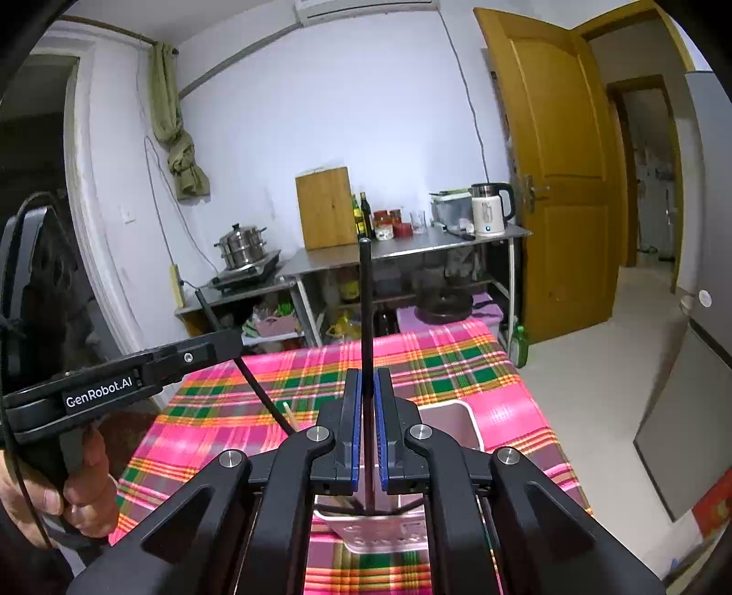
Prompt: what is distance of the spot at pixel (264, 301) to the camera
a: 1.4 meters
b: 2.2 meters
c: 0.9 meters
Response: a

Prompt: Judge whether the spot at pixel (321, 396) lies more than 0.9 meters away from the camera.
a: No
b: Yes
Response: a

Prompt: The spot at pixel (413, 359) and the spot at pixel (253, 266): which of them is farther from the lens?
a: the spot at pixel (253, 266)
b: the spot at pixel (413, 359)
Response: a

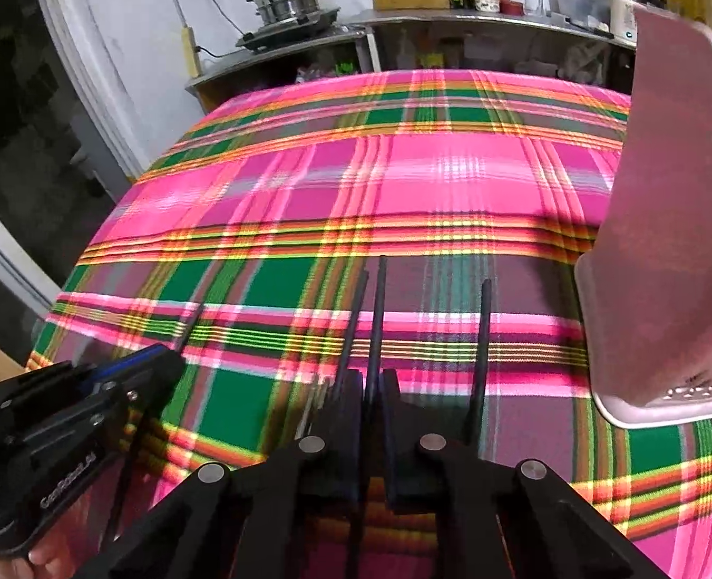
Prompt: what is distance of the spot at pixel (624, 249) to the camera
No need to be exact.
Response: 0.1 meters

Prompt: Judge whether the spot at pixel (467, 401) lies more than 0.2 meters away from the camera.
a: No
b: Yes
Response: a

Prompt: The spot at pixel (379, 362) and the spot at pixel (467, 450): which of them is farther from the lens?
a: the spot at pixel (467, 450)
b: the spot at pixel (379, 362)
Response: b

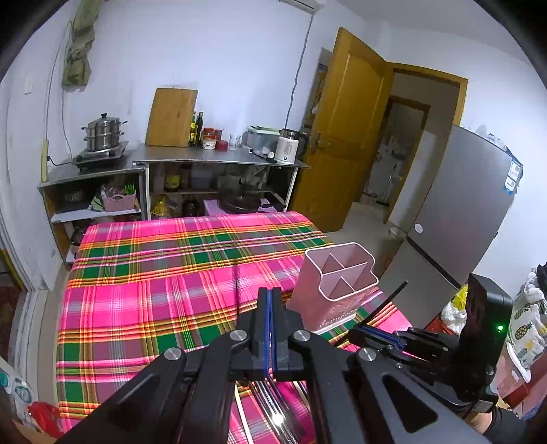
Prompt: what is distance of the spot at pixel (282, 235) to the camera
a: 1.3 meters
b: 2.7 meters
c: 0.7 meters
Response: c

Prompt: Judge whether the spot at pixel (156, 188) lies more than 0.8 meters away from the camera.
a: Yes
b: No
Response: a

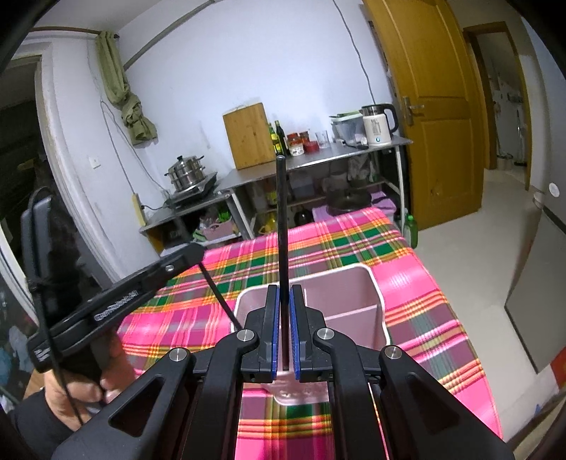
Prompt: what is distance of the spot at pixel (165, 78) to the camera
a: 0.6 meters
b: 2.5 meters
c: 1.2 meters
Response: c

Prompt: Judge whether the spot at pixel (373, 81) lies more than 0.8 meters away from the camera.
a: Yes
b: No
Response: a

